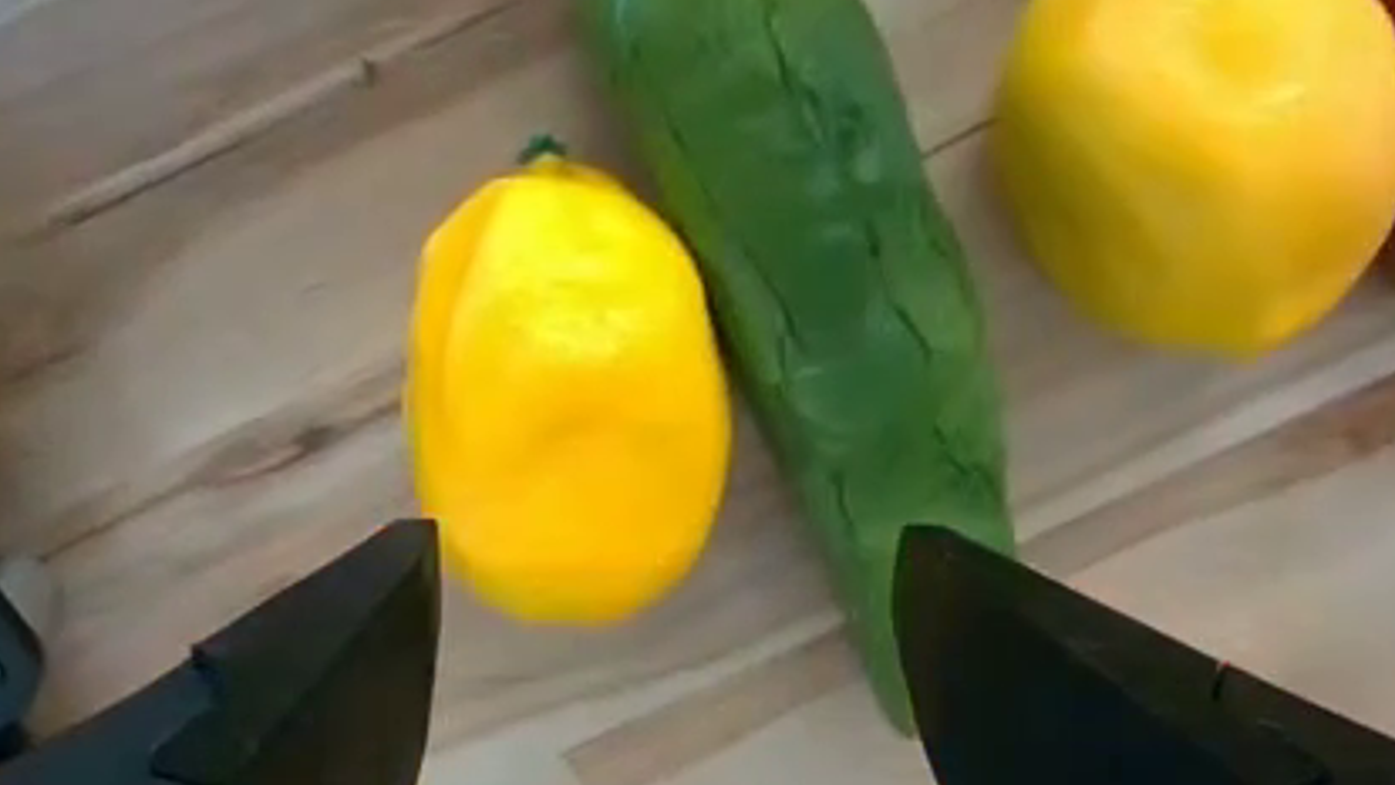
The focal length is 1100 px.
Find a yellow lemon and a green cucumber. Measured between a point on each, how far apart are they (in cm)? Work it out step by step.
Yellow lemon: pixel (567, 429), depth ≈ 14.9 cm
Green cucumber: pixel (803, 244), depth ≈ 14.8 cm
Gap across the image ≈ 4.1 cm
Depth gap = 14.9 − 14.8 = 0.1 cm
Straight-line distance = √(gap across the image² + depth gap²) = √(4.1² + 0.1²) = 4.1 cm
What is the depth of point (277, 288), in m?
0.177
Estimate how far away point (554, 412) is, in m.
0.148
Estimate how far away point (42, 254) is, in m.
0.170
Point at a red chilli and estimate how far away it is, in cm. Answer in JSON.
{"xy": [1393, 5], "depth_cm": 15.0}
